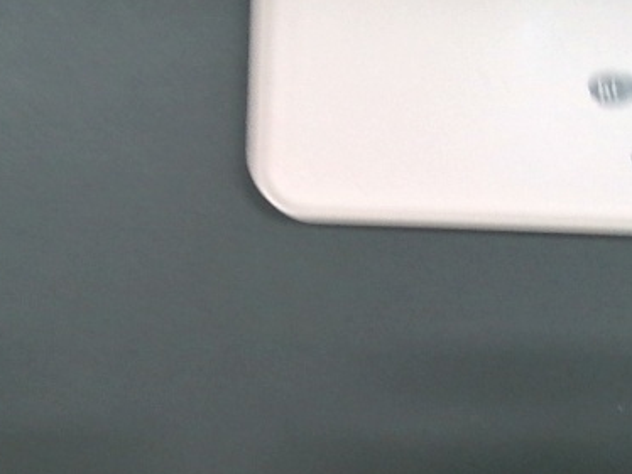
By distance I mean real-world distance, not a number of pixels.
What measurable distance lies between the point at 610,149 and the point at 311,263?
18.1 centimetres

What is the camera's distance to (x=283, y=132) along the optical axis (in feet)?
1.242

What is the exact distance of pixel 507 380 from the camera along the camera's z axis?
0.393 m

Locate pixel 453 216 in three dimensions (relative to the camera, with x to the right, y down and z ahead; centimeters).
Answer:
(7.9, -1.1, 38.4)

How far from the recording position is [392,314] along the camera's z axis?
0.390 m

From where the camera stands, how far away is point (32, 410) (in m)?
0.390

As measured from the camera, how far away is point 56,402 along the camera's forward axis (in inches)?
15.36

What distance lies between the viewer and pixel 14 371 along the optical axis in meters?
0.389

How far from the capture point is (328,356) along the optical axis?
0.391m

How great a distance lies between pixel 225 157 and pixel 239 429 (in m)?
0.164

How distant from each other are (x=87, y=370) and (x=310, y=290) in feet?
0.477

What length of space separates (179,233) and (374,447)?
0.575 feet

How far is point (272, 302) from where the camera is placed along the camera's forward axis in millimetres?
388

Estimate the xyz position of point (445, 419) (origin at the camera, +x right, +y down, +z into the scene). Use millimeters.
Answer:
(78, 111, 394)
